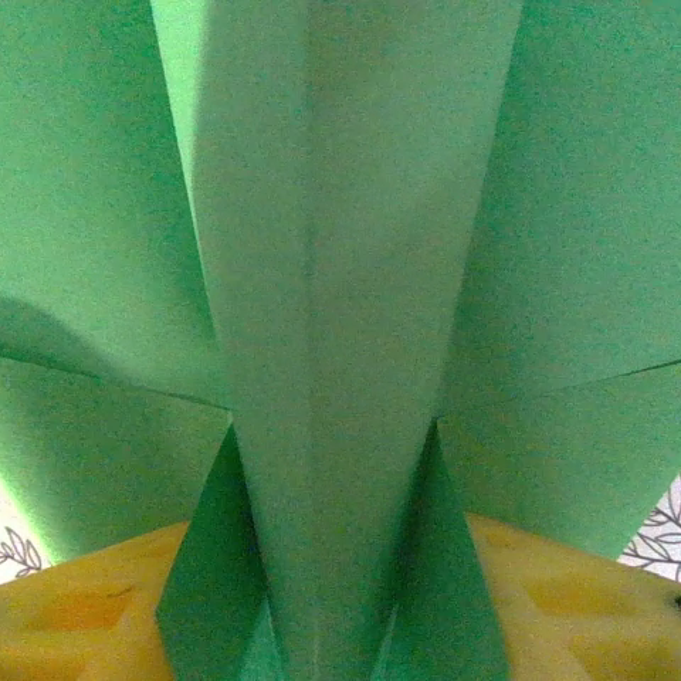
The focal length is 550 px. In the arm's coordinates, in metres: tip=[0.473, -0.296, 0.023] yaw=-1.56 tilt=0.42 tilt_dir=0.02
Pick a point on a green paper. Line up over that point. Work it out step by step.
Green paper: at (102, 464)
Going straight down, the gripper lands at: (327, 543)
Gap right in the picture ≈ -0.035 m
Gap up in the picture ≈ 0.015 m
Picture right, in the arm's axes = (cos(yaw), sin(yaw)) = (cos(-1.56), sin(-1.56)) = (0.011, -1.000)
Picture up, in the arm's axes = (-sin(yaw), cos(yaw)) = (1.000, 0.011)
Move = gap right · picture right + gap up · picture up = -0.035 · (0.011, -1.000) + 0.015 · (1.000, 0.011) = (0.015, 0.035) m
Target = tip + move = (0.473, -0.296) + (0.015, 0.035) = (0.488, -0.261) m
Length of the move = √(0.015² + 0.035²) = 0.038 m
Lined up before the move (within 0.02 m)? 0.038 ≥ 0.02, so no
